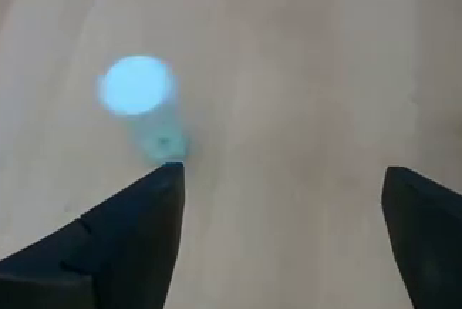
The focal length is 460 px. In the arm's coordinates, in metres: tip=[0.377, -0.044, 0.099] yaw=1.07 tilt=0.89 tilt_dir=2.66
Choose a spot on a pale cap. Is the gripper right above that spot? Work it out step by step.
Pale cap: pixel (135, 86)
Spot straight below the gripper: (272, 276)
Offset right in the picture ≈ -0.053 m
Offset up in the picture ≈ 0.057 m
Picture right, in the arm's axes = (cos(yaw), sin(yaw)) = (cos(1.07), sin(1.07)) = (0.480, 0.877)
Picture up, in the arm's axes = (-sin(yaw), cos(yaw)) = (-0.877, 0.480)
Move = offset right × picture right + offset up × picture up = -0.053 × (0.480, 0.877) + 0.057 × (-0.877, 0.480) = (-0.075, -0.019) m
Target = tip + move = (0.377, -0.044) + (-0.075, -0.019) = (0.302, -0.063) m
Distance to move = √((-0.075)² + (-0.019)²) = 0.077 m
Lined up (within 0.02 m)? 0.077 ≥ 0.02, so no
